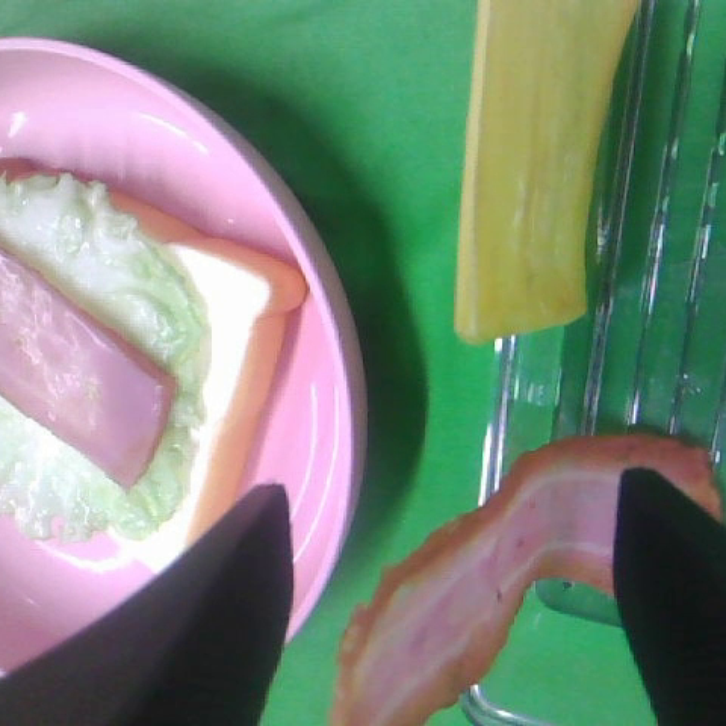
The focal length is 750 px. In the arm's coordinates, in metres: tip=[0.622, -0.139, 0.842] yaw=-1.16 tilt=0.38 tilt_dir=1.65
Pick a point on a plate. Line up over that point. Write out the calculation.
Plate: at (70, 106)
Where the gripper would land: (559, 371)
Offset right in the image ≈ -0.157 m
Offset up in the image ≈ 0.071 m
Image right, in the arm's axes = (cos(yaw), sin(yaw)) = (cos(-1.16), sin(-1.16)) = (0.399, -0.917)
Image up, in the arm's axes = (-sin(yaw), cos(yaw)) = (0.917, 0.399)
Move = offset right * image right + offset up * image up = -0.157 * (0.399, -0.917) + 0.071 * (0.917, 0.399) = (0.002, 0.172) m
Target = tip + move = (0.622, -0.139) + (0.002, 0.172) = (0.624, 0.033) m
Length of the move = sqrt(0.002^2 + 0.172^2) = 0.172 m
Lined up before the move (within 0.02 m)? 0.172 >= 0.02, so no
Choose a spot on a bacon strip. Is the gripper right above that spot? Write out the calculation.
Bacon strip: at (34, 347)
Where the gripper would land: (559, 371)
Offset right in the image ≈ -0.154 m
Offset up in the image ≈ -0.001 m
Image right, in the arm's axes = (cos(yaw), sin(yaw)) = (cos(-1.16), sin(-1.16)) = (0.399, -0.917)
Image up, in the arm's axes = (-sin(yaw), cos(yaw)) = (0.917, 0.399)
Move = offset right * image right + offset up * image up = -0.154 * (0.399, -0.917) + (-0.001) * (0.917, 0.399) = (-0.062, 0.141) m
Target = tip + move = (0.622, -0.139) + (-0.062, 0.141) = (0.560, 0.002) m
Length of the move = sqrt((-0.062)^2 + 0.141^2) = 0.154 m
Lined up (within 0.02 m)? 0.154 >= 0.02, so no
